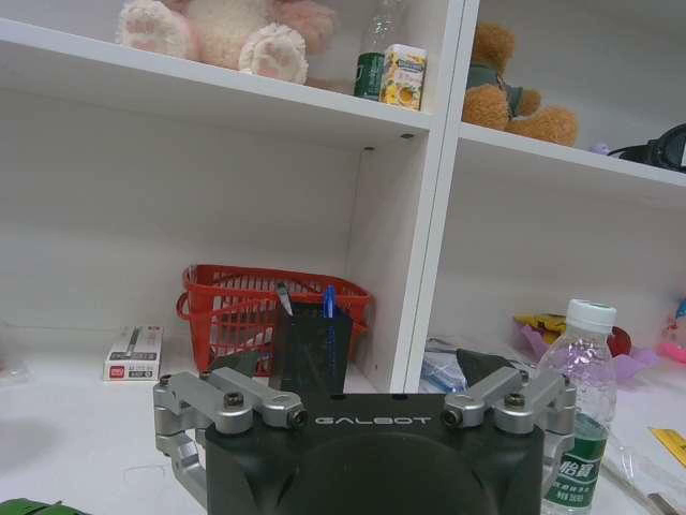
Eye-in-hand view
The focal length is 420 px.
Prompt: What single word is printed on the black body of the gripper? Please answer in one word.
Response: GALBOT

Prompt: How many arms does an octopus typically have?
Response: An octopus typically has eight arms.

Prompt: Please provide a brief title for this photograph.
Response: Robotic gripper before white shelves

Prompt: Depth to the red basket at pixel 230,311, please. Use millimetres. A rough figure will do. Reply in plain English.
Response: It's about 493 millimeters away.

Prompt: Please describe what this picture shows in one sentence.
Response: A black and silver robotic gripper is positioned in front of white shelves holding plush toys, bottles, a red basket, a black pen holder and various other items.

